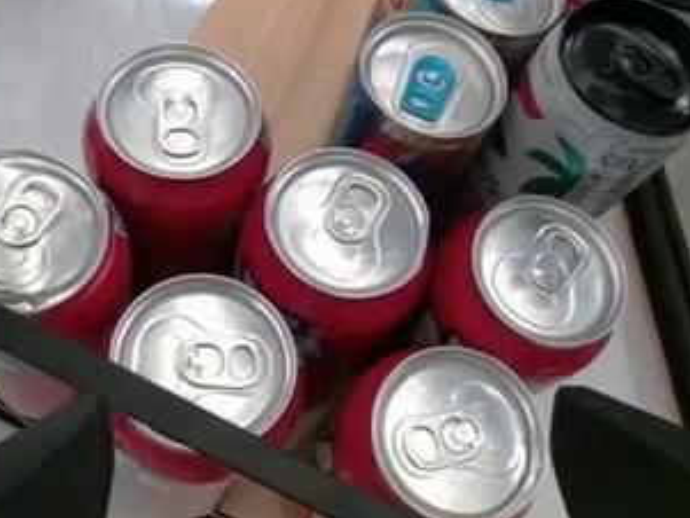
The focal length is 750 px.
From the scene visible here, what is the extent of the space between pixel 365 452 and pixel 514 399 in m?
0.047

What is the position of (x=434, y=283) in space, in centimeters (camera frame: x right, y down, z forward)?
(2.9, 0.9, 25.5)

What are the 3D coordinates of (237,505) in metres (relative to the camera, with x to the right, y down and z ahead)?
(-0.046, 0.105, 0.305)

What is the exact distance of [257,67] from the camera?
39.5 centimetres

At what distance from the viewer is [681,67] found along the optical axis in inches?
10.06

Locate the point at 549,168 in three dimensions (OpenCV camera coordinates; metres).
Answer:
(0.068, -0.030, 0.261)

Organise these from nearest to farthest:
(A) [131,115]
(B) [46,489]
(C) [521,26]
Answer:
1. (B) [46,489]
2. (A) [131,115]
3. (C) [521,26]

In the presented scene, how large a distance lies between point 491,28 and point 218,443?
175 mm

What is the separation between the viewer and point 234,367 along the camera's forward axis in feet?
0.703

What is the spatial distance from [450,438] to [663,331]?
27.1 centimetres

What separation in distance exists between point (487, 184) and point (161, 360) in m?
0.142

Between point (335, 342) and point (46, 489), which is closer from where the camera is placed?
point (46, 489)

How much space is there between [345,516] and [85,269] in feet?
0.340

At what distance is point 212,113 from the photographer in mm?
245

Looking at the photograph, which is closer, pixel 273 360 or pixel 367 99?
pixel 273 360

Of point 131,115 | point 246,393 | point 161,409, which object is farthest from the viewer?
point 131,115

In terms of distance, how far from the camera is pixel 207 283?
222 mm

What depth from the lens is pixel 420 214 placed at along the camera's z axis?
0.246 meters

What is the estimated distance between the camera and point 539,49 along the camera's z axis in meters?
0.258

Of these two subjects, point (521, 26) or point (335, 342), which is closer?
point (335, 342)

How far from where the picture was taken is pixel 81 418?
0.289 ft

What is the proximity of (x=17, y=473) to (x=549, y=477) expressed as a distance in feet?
1.183

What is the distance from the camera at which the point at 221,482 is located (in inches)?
8.56
